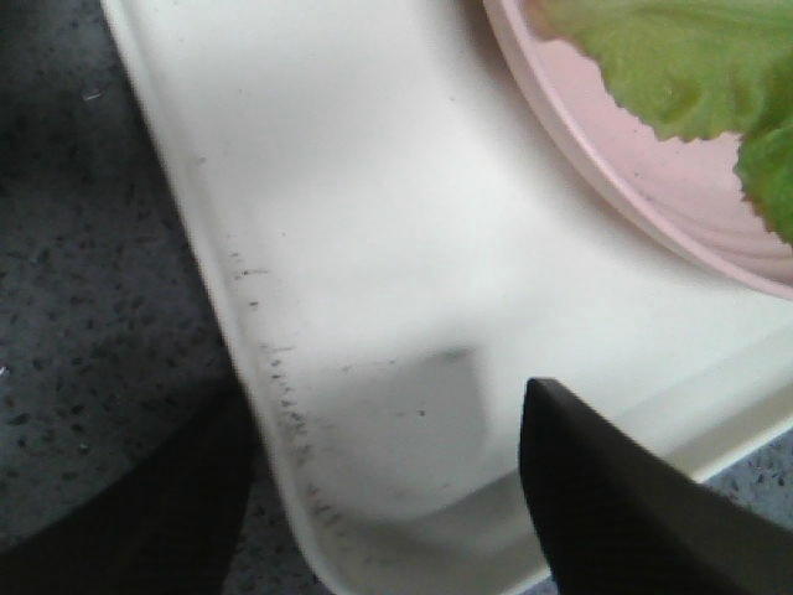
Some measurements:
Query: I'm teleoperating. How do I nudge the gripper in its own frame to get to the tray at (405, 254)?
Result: 0.5 cm to the right, 2.6 cm up, 2.6 cm forward
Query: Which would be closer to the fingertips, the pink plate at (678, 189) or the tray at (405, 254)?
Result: tray
